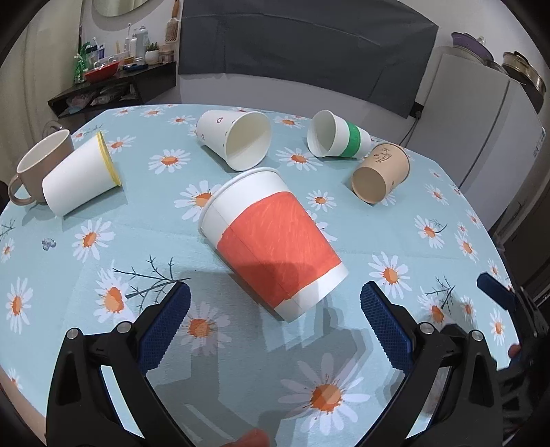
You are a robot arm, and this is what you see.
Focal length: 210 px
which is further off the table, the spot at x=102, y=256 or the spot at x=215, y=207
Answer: spot at x=215, y=207
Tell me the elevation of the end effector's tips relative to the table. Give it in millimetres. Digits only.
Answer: 32
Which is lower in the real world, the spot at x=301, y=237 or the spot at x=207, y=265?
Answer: spot at x=207, y=265
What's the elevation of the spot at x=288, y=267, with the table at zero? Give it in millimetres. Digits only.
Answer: 53
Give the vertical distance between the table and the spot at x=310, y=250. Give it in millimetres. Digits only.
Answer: 58
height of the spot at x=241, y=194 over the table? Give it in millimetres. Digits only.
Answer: 67
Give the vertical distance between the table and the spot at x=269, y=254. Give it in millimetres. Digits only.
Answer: 53
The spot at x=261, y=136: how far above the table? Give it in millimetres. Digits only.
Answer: 33
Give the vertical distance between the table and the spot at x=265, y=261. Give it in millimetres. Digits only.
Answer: 50
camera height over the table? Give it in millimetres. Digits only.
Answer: 151
